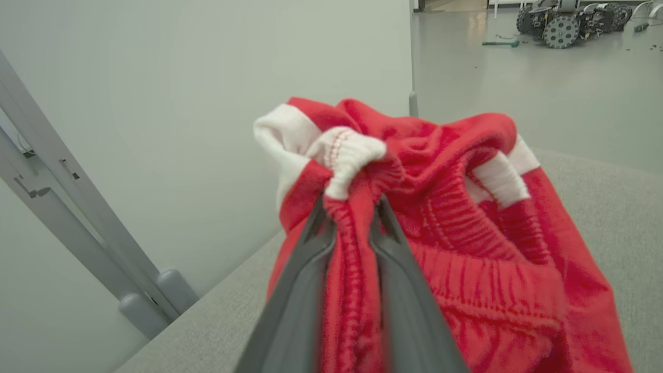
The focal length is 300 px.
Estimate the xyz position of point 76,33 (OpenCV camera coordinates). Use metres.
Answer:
(-0.344, -0.206, 0.398)

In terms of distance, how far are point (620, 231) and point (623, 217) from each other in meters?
0.03

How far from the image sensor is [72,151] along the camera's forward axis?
0.43m

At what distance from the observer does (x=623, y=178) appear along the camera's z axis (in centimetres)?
42.4

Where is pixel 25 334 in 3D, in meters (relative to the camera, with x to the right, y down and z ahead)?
(-0.471, 0.228, 0.453)

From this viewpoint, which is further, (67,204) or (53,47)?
(67,204)

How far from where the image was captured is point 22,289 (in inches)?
17.24

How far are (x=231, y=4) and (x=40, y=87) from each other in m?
0.32

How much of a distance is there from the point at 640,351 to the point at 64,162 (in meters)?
0.70

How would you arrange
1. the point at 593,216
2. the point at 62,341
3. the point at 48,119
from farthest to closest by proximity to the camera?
the point at 62,341
the point at 48,119
the point at 593,216

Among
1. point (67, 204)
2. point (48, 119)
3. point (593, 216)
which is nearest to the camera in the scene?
point (593, 216)

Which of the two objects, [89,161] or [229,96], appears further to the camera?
[229,96]

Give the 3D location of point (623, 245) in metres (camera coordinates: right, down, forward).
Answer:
(0.336, 0.069, 0.324)

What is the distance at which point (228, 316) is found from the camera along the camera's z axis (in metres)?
0.34

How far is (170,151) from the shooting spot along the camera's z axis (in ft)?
1.74

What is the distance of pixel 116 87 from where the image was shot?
44.9cm

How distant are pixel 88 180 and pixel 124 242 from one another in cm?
12.4

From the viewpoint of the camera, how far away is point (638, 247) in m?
0.32

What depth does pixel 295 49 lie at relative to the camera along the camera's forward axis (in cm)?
65.2

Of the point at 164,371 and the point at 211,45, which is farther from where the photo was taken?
the point at 211,45

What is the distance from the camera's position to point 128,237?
0.52 metres

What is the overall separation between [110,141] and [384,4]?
740mm

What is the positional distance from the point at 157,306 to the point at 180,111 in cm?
38.1
